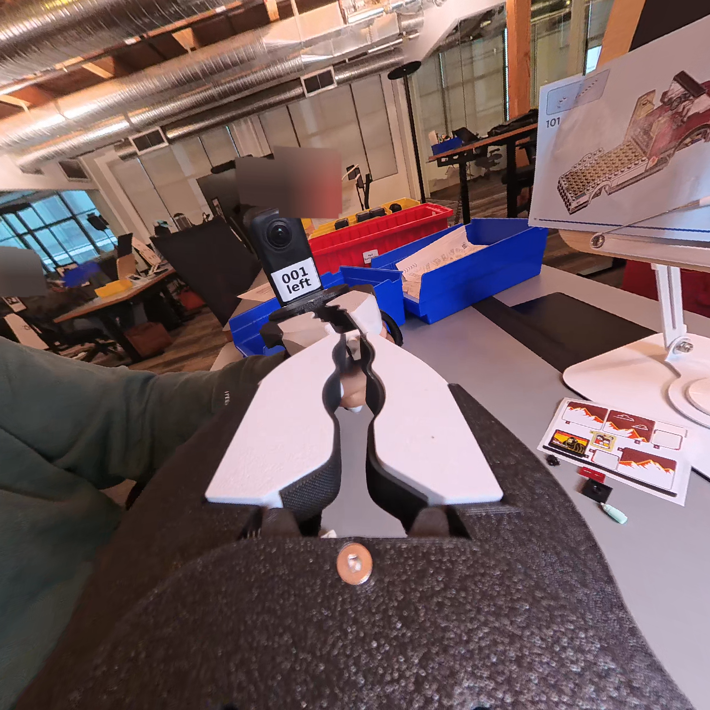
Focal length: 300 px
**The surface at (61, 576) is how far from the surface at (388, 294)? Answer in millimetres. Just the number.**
522

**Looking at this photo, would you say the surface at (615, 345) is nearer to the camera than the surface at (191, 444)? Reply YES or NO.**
NO.

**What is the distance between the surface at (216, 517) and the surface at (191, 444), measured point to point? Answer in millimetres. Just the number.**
23

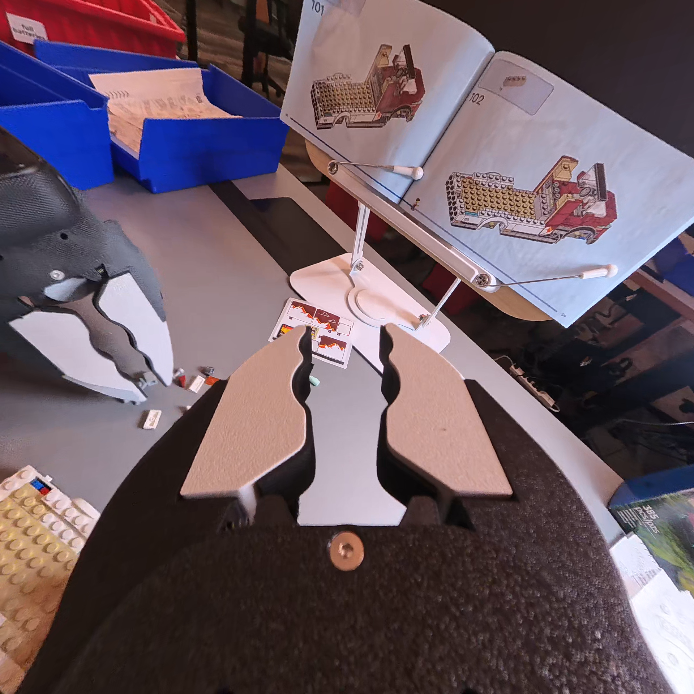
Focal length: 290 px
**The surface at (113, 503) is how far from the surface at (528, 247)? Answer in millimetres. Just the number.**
296

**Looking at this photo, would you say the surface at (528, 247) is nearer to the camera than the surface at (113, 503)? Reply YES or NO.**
NO.

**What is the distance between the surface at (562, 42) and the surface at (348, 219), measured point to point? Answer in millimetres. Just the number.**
1797

